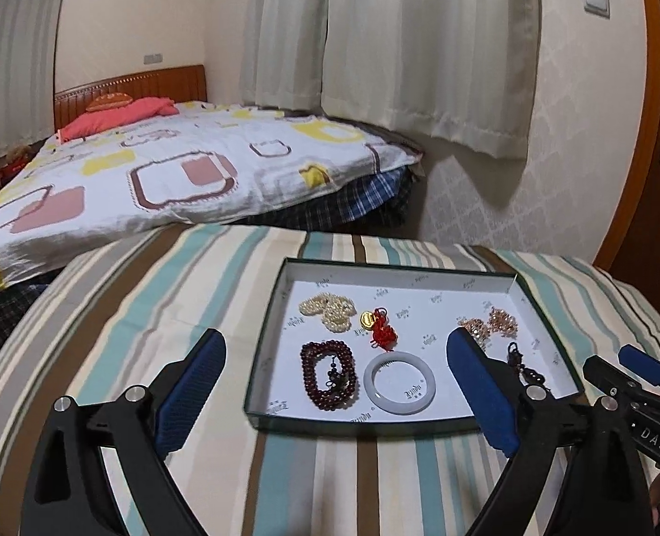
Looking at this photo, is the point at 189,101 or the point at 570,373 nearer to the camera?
the point at 570,373

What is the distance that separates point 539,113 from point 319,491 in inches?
38.68

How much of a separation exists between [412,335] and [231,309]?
0.208 meters

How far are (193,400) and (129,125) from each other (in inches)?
78.25

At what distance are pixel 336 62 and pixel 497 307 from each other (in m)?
1.108

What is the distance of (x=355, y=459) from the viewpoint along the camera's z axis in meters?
0.199

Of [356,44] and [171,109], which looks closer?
[356,44]

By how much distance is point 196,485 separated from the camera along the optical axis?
163mm

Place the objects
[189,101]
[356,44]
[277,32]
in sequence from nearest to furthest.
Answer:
[356,44]
[277,32]
[189,101]

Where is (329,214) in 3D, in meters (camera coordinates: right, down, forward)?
(-0.003, -0.157, 0.851)

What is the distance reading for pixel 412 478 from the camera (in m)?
0.183

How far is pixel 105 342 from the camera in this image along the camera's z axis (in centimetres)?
25.5

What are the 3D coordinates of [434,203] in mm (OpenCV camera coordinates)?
(389, -238, 1033)

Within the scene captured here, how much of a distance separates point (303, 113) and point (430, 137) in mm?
648

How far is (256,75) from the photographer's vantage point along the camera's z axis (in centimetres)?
128.7

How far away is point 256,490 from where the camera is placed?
169mm

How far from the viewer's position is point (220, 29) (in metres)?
1.672

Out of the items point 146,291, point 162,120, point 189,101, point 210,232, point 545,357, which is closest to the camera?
point 545,357

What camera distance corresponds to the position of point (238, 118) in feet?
3.984

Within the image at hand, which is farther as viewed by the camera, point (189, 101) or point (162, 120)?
point (189, 101)

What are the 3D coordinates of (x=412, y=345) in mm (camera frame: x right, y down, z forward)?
(88, 85, 302)

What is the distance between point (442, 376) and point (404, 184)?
90.5 cm

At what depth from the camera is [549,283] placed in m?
0.389
